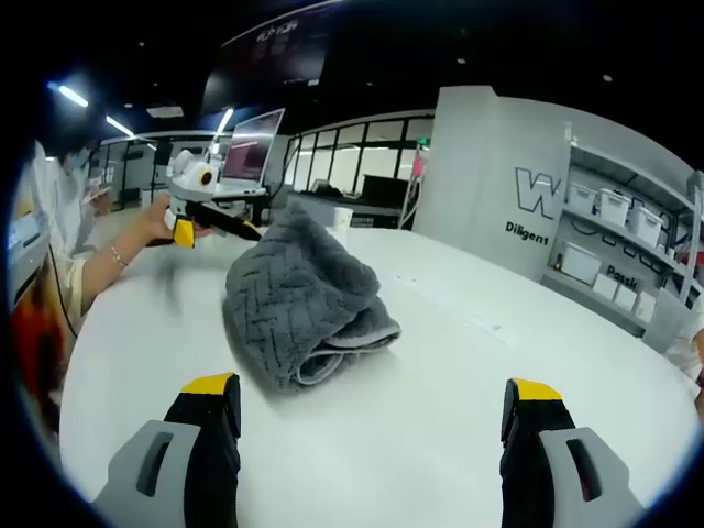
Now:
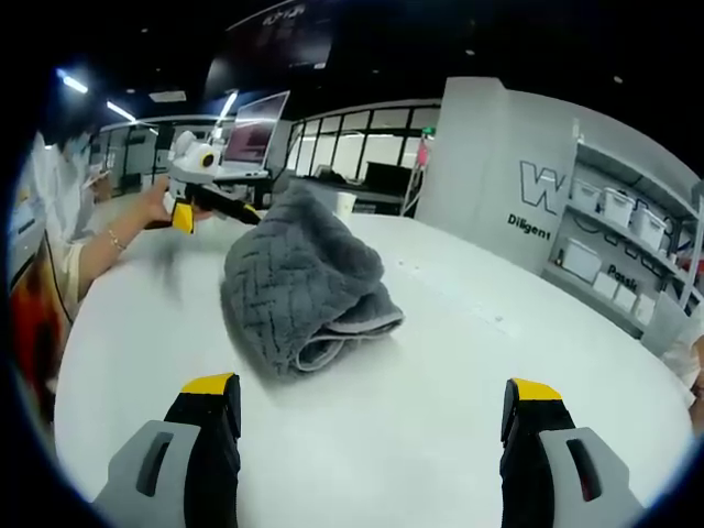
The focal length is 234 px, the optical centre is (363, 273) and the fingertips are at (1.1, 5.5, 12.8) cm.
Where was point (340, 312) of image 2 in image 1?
[339, 328]
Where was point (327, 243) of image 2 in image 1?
[324, 262]
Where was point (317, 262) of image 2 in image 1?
[315, 280]
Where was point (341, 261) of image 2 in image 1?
[338, 278]
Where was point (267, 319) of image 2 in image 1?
[269, 336]
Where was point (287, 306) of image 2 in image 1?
[287, 323]
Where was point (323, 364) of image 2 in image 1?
[324, 378]
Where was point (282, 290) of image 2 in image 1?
[281, 308]
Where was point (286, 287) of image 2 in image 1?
[285, 305]
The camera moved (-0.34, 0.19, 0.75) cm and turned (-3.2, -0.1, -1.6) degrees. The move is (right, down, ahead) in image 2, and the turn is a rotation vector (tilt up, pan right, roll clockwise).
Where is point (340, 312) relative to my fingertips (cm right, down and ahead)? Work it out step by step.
Match in image 1: (339, 328)
Lens distortion: small
With the camera's turn undone = (339, 328) rotated by (3.2, 0.1, 1.6) degrees = (338, 314)
Parallax in x = 338 - 340 = -2 px, too small to triangulate
Depth by eye ≈ 18.1 cm
Right of the camera = (x - centre x) * depth / focal length = (340 - 363) * 18.1 / 234 = -1.8 cm
Down from the camera = (y - centre y) * depth / focal length = (312 - 273) * 18.1 / 234 = 3.0 cm
From the fingertips = (right, down, depth) - fingertips = (-1.8, 3.0, 18.1) - (1.1, 5.5, 12.8) = (-2.9, -2.5, 5.3) cm
Between the fingers? no
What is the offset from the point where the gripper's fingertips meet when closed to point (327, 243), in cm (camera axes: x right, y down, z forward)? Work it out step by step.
Match in image 1: (324, 262)
Lens distortion: small
With the camera's turn undone = (324, 262) rotated by (3.2, 0.1, 1.6) degrees = (325, 248)
Parallax in y = 248 - 243 = 5 px, too small to triangulate
Depth by eye ≈ 19.0 cm
Right of the camera = (x - centre x) * depth / focal length = (327 - 363) * 19.0 / 234 = -2.9 cm
Down from the camera = (y - centre y) * depth / focal length = (243 - 273) * 19.0 / 234 = -2.4 cm
From the fingertips = (right, down, depth) - fingertips = (-2.9, -2.4, 19.0) - (1.1, 5.5, 12.8) = (-4.0, -7.9, 6.2) cm
Between the fingers? no
